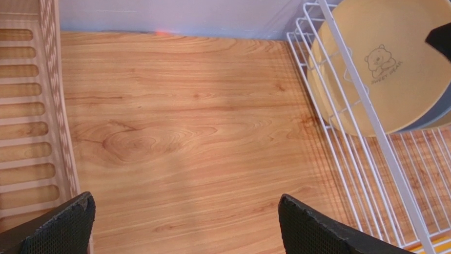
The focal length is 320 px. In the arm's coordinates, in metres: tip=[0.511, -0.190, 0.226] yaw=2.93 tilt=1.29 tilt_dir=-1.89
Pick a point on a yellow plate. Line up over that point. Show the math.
Yellow plate: at (387, 16)
Going straight down, the gripper lands at: (116, 252)
Offset right in the image ≈ 0.297 m
Offset up in the image ≈ 0.292 m
Image right, in the arm's axes = (cos(yaw), sin(yaw)) = (cos(2.93), sin(2.93)) = (-0.978, 0.210)
Image up, in the arm's axes = (-sin(yaw), cos(yaw)) = (-0.210, -0.978)
Move = offset right * image right + offset up * image up = 0.297 * (-0.978, 0.210) + 0.292 * (-0.210, -0.978) = (-0.352, -0.223) m
New position = tip + move = (0.511, -0.190) + (-0.352, -0.223) = (0.159, -0.413) m
Length of the move = sqrt((-0.352)^2 + (-0.223)^2) = 0.417 m
Lined up already (within 0.02 m)? 0.417 >= 0.02, so no
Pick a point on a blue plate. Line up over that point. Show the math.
Blue plate: at (439, 110)
Going straight down, the gripper lands at: (116, 252)
Offset right in the image ≈ 0.368 m
Offset up in the image ≈ 0.175 m
Image right, in the arm's axes = (cos(yaw), sin(yaw)) = (cos(2.93), sin(2.93)) = (-0.978, 0.210)
Image up, in the arm's axes = (-sin(yaw), cos(yaw)) = (-0.210, -0.978)
Move = offset right * image right + offset up * image up = 0.368 * (-0.978, 0.210) + 0.175 * (-0.210, -0.978) = (-0.397, -0.094) m
New position = tip + move = (0.511, -0.190) + (-0.397, -0.094) = (0.114, -0.284) m
Length of the move = sqrt((-0.397)^2 + (-0.094)^2) = 0.408 m
Lined up already (within 0.02 m)? 0.408 >= 0.02, so no
